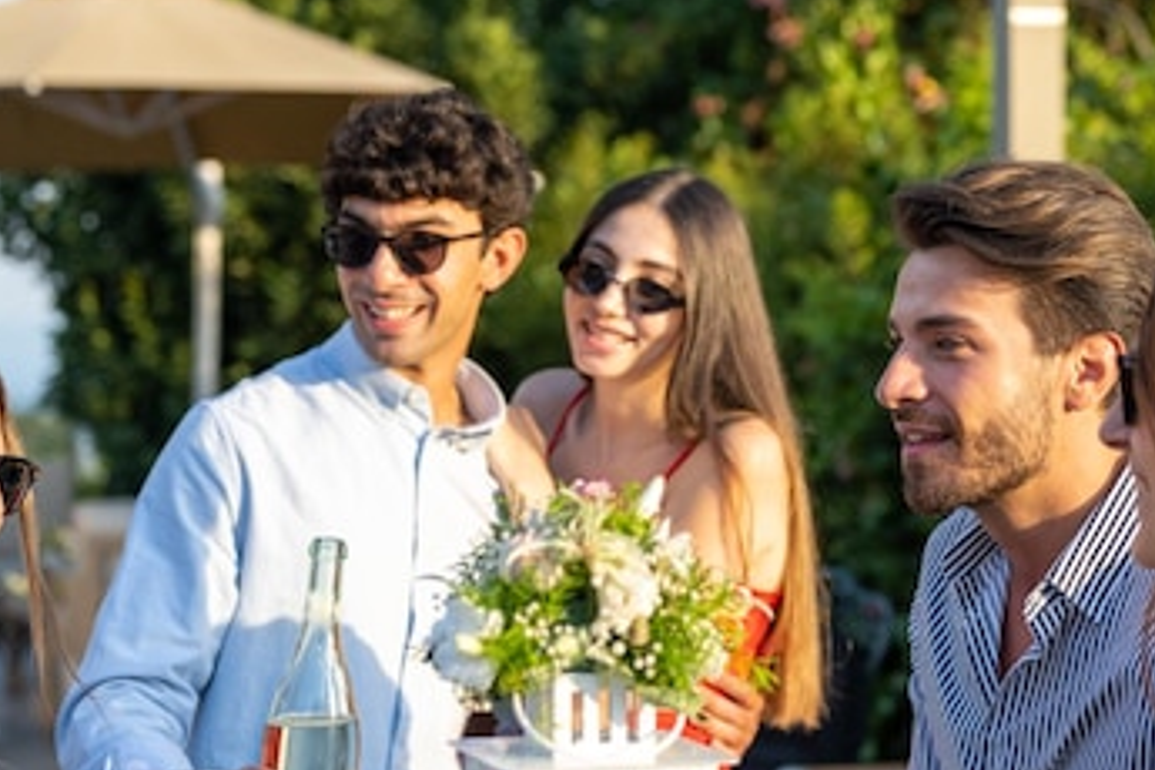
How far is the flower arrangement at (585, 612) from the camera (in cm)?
231.1
